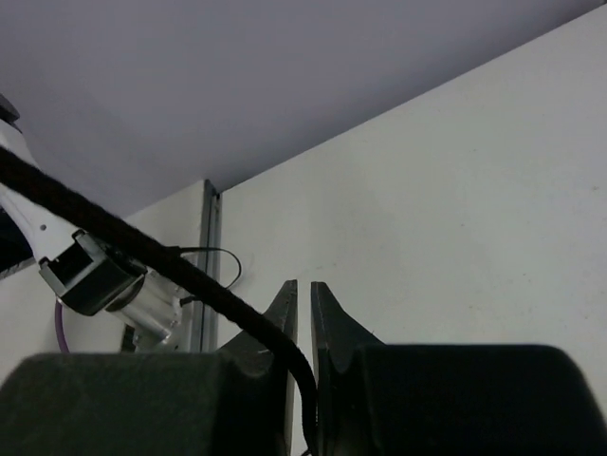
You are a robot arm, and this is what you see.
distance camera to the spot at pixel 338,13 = 21.7 inches
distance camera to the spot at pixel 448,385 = 1.3 inches
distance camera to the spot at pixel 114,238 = 2.4 inches
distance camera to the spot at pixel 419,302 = 14.9 inches
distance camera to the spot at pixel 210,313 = 19.7 inches
